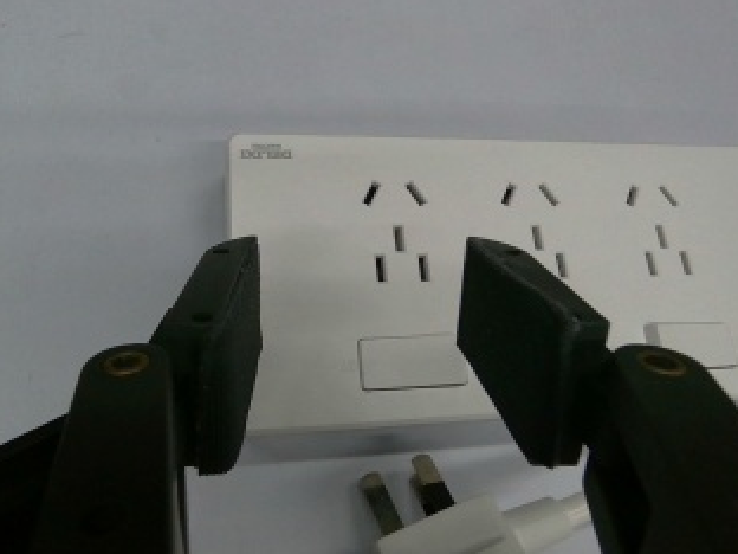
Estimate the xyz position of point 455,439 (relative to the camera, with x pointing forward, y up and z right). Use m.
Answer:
(0.154, -0.048, 0.025)

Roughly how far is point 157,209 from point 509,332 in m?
0.117

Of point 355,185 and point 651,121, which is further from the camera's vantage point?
point 651,121

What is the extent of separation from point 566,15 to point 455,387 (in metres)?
0.174

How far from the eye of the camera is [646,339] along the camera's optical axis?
0.516ft

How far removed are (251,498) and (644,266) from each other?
13.6 cm

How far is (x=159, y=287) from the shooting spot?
0.151 meters

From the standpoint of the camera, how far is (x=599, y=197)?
168mm

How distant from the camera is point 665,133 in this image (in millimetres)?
217

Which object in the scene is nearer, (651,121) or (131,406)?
(131,406)

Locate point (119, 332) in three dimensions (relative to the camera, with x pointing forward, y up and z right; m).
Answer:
(0.145, -0.016, -0.074)

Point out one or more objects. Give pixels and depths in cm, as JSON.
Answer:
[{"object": "strip", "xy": [583, 178], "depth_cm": 16.9}]

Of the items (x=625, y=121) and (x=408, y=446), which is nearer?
(x=408, y=446)

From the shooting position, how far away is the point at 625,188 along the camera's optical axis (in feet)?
0.564

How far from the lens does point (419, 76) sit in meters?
0.197

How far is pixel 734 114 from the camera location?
228 mm

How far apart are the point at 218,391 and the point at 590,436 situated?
5.7cm

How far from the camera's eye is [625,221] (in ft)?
0.552
